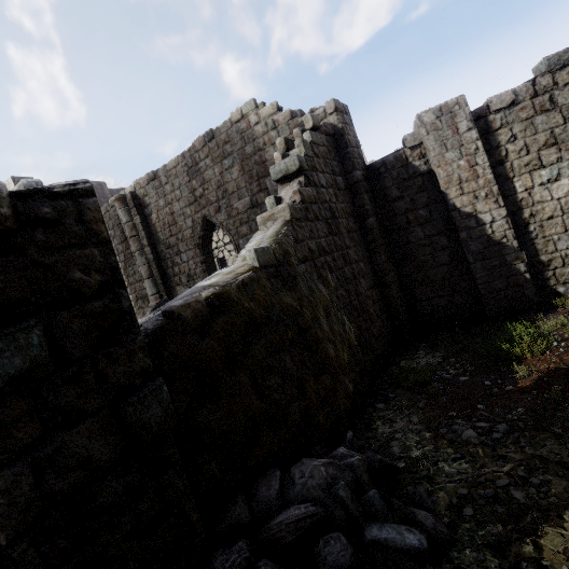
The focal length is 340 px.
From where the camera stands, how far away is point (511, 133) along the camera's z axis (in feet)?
32.4

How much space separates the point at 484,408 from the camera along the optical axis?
5836 mm

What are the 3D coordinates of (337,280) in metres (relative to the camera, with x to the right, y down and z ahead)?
(1.23, -0.10, 8.06)

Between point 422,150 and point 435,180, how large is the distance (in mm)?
998

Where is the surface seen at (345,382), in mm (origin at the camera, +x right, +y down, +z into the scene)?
(1173, 1886, 6784)

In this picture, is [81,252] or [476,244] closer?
[81,252]

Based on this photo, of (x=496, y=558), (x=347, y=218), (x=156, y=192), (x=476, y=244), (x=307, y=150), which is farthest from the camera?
(x=156, y=192)

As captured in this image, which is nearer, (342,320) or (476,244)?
(342,320)

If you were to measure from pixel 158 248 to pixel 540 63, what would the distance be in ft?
48.0

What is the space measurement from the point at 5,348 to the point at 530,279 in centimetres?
1175

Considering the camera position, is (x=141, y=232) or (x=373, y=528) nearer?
(x=373, y=528)

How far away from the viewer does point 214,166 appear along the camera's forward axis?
12826mm

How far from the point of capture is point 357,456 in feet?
15.8

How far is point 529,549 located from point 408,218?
906cm

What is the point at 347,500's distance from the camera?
152 inches

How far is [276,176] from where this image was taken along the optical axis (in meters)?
8.17

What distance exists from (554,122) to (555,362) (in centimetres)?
698

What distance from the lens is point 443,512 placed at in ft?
13.2

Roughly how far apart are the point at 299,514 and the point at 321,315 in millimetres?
3753

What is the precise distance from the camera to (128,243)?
620 inches

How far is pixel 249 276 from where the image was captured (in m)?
5.40

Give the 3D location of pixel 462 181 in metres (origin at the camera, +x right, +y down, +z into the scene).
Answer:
(5.12, -2.98, 10.05)

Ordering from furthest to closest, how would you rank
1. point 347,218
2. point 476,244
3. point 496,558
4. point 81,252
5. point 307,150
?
point 476,244 → point 347,218 → point 307,150 → point 496,558 → point 81,252
